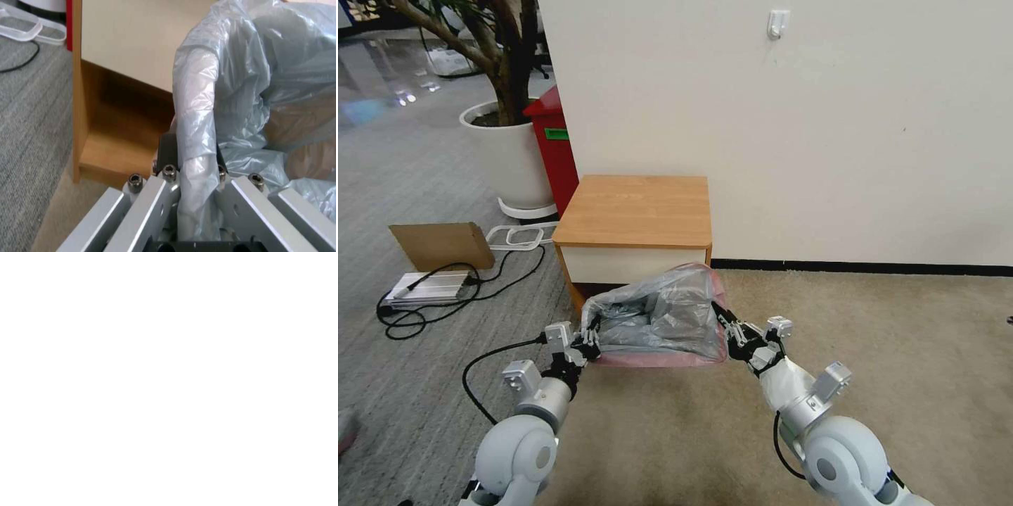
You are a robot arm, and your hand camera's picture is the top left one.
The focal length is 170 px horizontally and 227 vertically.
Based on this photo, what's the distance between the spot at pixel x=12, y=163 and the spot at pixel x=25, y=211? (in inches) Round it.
about 4 in
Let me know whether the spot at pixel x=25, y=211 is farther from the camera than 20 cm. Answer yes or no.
yes
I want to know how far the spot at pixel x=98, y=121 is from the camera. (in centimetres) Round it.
about 49 cm
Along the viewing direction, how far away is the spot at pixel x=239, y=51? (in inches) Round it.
about 6 in
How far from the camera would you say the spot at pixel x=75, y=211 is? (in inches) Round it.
about 16 in
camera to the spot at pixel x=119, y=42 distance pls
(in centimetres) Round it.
about 26 cm
